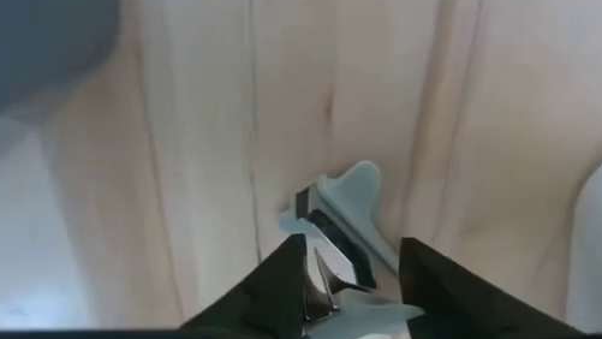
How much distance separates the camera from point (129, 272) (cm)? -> 14.0 centimeters.
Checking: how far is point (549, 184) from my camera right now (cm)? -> 11.6 centimeters.
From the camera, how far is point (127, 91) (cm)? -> 11.4 centimeters.
